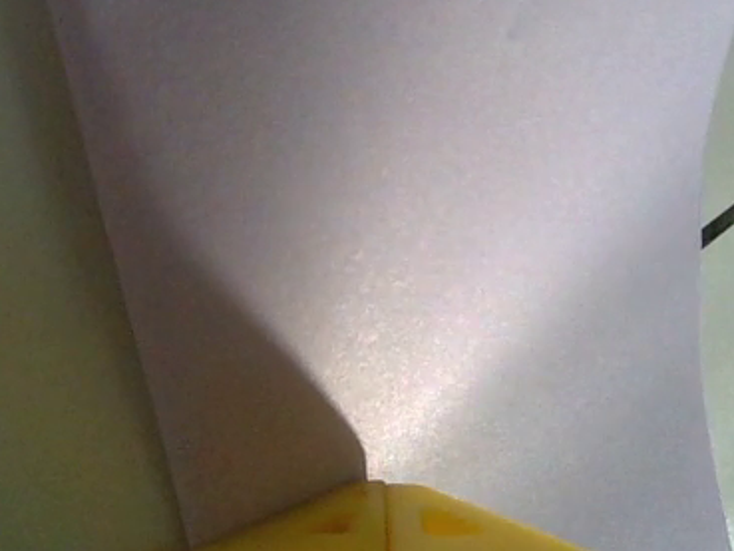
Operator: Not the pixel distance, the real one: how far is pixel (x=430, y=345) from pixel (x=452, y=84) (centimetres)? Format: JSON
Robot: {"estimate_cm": 3.1}
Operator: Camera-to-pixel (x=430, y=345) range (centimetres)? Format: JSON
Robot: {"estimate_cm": 9.6}
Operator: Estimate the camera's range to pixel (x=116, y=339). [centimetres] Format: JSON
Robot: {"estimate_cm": 6.9}
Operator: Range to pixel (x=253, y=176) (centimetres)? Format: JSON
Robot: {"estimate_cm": 7.4}
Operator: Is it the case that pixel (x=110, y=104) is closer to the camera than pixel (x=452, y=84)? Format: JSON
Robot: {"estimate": true}
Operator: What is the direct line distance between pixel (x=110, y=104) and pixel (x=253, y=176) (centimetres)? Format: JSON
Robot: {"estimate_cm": 1.5}
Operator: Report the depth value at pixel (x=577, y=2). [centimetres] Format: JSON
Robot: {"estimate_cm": 9.8}
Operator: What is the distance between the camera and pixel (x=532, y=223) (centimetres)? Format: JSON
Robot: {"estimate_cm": 10.3}
